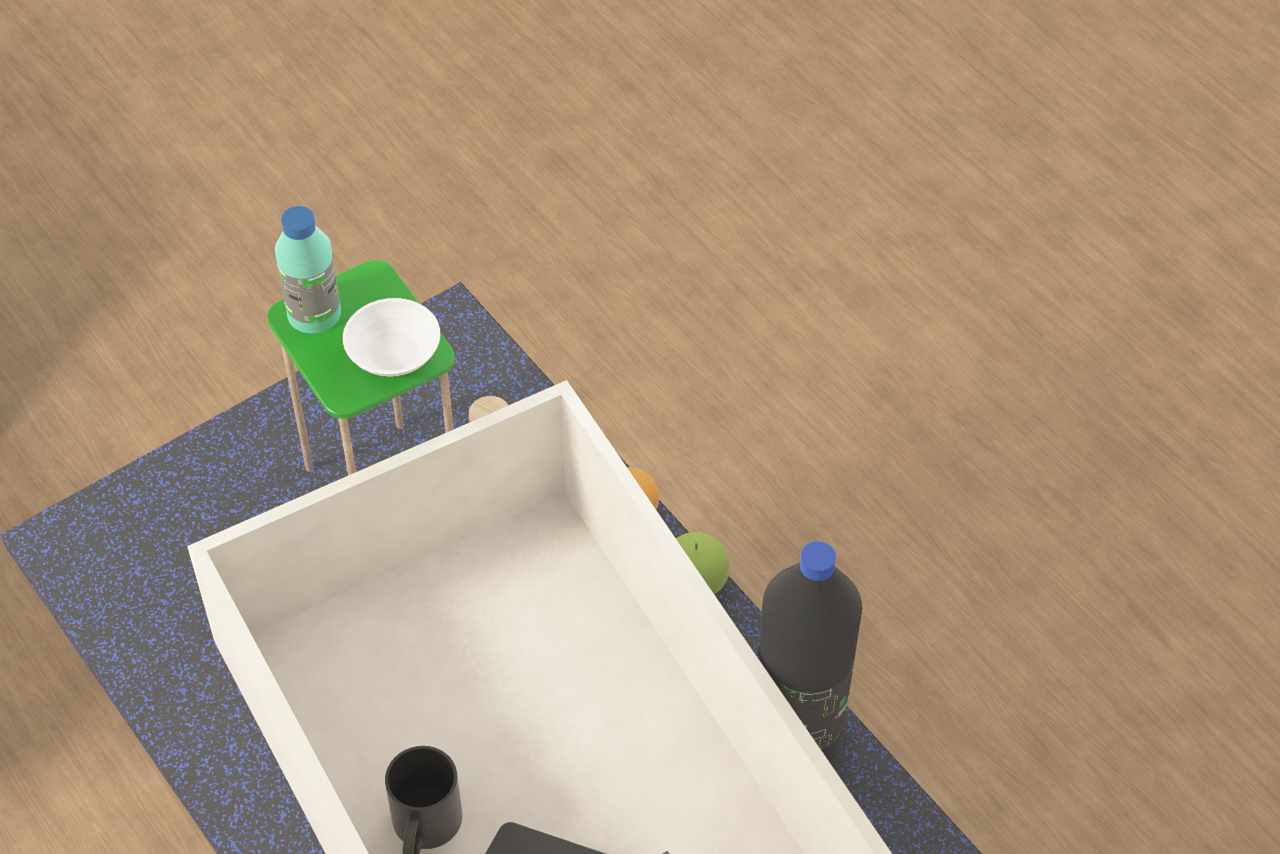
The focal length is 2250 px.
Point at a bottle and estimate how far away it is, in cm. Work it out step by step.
Position in the image: (812, 641)
Edges: (759, 641), (854, 656)
Size in the image = sqrt((854 - 759)**2 + (656 - 641)**2) = 96 px
Actual size ~ 8.5 cm
Depth = focal length * actual size / size in the image = 2250 * 8.5 / 96 = 199.2 cm
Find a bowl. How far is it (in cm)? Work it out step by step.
Position in the image: (391, 336)
Edges: (343, 337), (439, 337)
Size in the image = 439 - 343 = 96 px
Actual size ~ 9.0 cm
Depth = focal length * actual size / size in the image = 2250 * 9.0 / 96 = 210.9 cm
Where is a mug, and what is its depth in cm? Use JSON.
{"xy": [423, 798], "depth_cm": 211.6}
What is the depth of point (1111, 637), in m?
3.020
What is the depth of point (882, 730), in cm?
293.4
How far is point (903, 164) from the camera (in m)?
3.536
